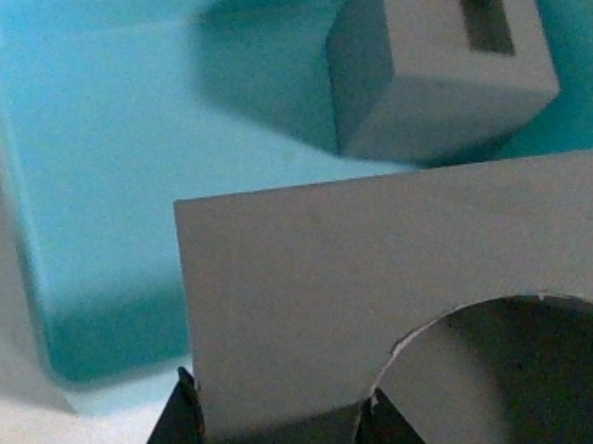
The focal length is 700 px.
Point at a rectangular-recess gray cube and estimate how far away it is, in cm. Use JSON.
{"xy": [439, 58], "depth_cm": 34.3}
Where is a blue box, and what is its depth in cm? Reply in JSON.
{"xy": [153, 13], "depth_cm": 41.3}
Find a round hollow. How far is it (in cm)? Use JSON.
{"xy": [569, 420], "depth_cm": 11.0}
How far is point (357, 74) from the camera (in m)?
0.377
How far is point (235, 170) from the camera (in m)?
0.389
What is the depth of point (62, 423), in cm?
32.1
